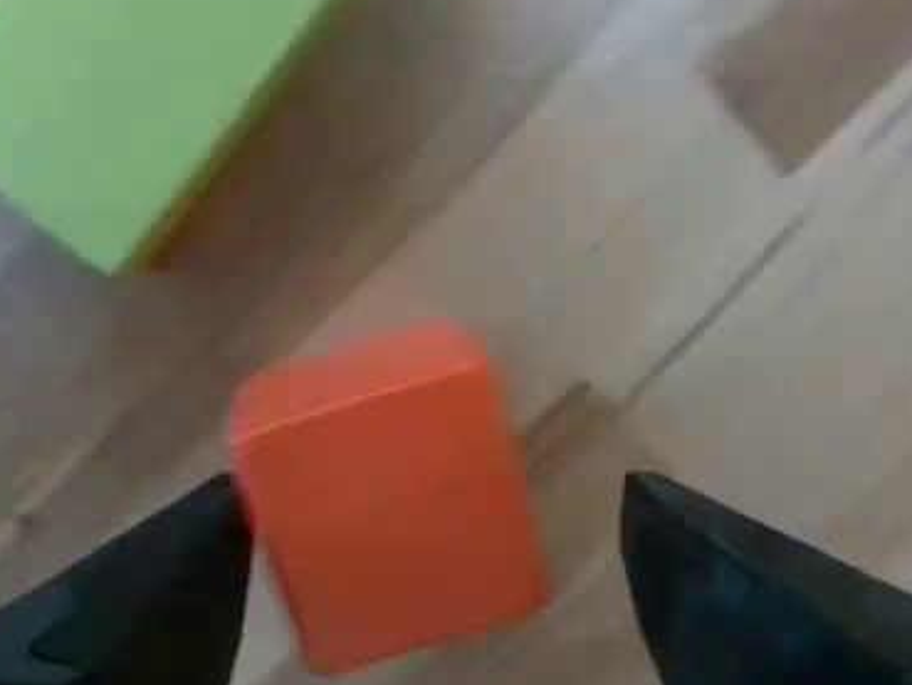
Operator: When the wrist drifts left in the image from above the lime-green block at pixel (134, 58), is it going toward or away from the small orange cube at pixel (389, 495)? Return JSON.
Robot: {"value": "away from"}
Operator: Suppose a robot labels objects in order along a horizontal pass, and the lime-green block at pixel (134, 58) gets a later label than the small orange cube at pixel (389, 495). Did it start at the left or right? Return JSON.
Robot: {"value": "right"}
Operator: Rotate this image 180 degrees: would the lime-green block at pixel (134, 58) then appear higher than the small orange cube at pixel (389, 495)? Return JSON.
Robot: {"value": "no"}
